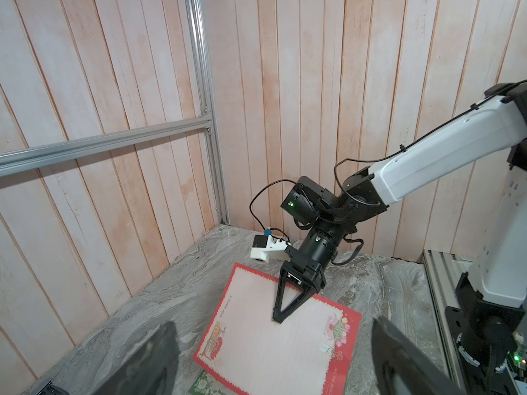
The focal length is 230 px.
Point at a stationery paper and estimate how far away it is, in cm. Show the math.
Position in the image: (271, 360)
Edges: (212, 318), (346, 373)
Size in pixels = sqrt((346 - 212)^2 + (373 - 318)^2) = 145 px
Real size ≈ 22.9 cm
Depth = focal length * real size / size in pixels = 230 * 22.9 / 145 = 36.3 cm
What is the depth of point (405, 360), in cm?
7.0
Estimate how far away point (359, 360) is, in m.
0.43
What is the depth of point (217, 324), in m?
0.41
